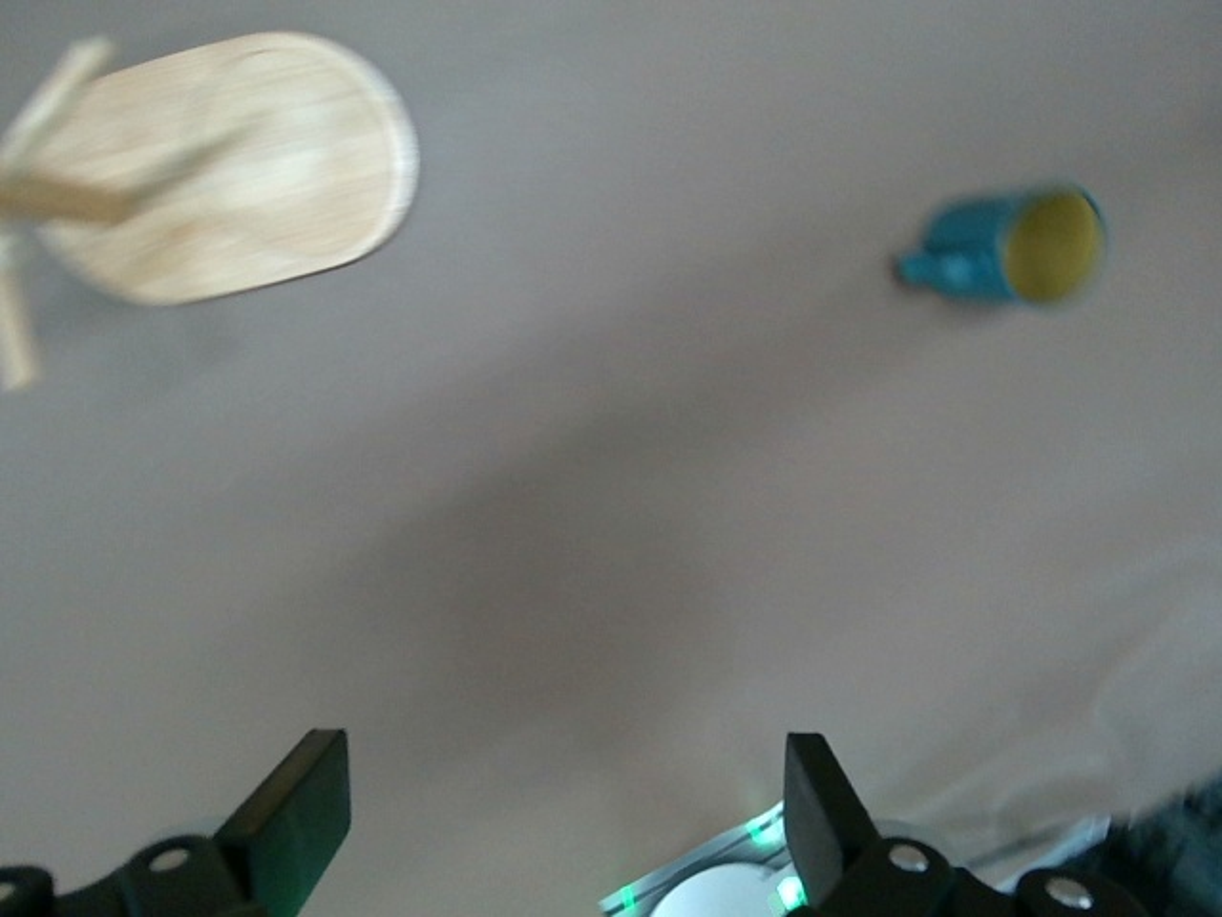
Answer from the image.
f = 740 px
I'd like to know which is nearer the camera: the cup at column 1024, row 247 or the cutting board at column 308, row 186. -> cutting board
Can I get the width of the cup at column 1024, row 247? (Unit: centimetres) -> 7.3
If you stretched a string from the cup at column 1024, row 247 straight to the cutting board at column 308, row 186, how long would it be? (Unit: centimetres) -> 49.3
